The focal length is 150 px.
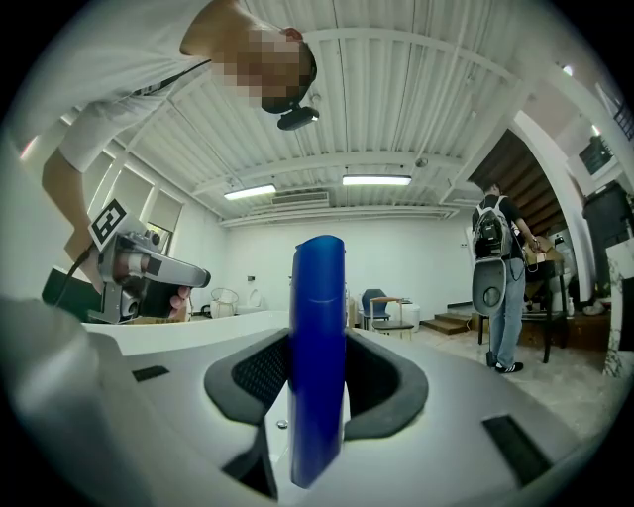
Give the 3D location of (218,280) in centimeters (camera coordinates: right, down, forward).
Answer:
(-274.8, 76.8, 362.1)

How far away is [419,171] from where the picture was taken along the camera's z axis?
7.463 ft

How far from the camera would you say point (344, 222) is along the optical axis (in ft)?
11.814

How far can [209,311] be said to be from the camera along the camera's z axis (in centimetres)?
329.3

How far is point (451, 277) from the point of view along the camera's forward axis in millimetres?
2822

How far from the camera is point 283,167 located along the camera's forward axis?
2260 mm

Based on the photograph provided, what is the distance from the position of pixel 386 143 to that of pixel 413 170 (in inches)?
30.98

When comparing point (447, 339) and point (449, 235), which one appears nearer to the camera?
point (447, 339)

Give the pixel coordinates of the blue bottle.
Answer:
(318, 326)

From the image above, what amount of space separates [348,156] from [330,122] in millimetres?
610

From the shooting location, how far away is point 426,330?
87.29 inches

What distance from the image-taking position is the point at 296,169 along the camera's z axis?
89.49 inches

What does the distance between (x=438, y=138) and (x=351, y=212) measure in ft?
7.036

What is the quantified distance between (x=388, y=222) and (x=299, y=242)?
7.379 ft

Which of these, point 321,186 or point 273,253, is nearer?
point 321,186

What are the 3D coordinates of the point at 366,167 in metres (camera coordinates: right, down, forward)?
(0.855, -1.535, 2.420)

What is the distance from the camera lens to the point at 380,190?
3.009m

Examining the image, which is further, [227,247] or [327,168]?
[227,247]
